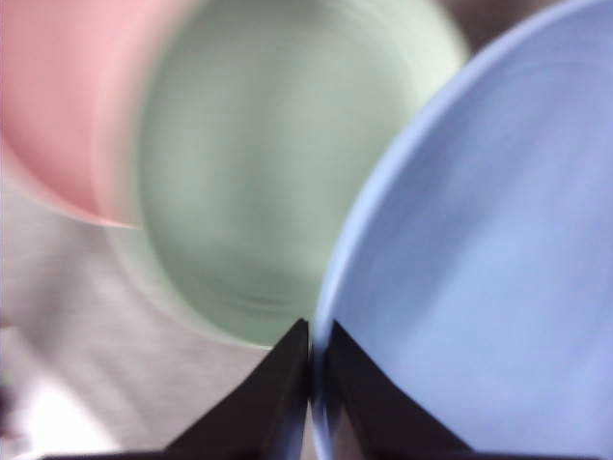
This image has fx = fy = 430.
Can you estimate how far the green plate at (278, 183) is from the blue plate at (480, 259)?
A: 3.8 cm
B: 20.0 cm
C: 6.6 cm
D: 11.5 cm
D
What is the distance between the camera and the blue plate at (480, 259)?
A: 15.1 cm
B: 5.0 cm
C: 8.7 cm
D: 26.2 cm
A
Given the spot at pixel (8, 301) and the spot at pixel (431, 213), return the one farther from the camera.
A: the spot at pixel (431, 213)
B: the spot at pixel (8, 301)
B
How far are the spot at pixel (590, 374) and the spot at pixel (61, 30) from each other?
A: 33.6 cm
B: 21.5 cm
A
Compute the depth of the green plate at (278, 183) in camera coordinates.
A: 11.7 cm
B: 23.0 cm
B
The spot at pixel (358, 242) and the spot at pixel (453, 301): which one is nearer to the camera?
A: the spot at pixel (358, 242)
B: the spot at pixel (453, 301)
A
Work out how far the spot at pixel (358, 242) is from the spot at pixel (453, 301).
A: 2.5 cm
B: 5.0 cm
B
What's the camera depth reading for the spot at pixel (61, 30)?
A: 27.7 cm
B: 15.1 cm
A
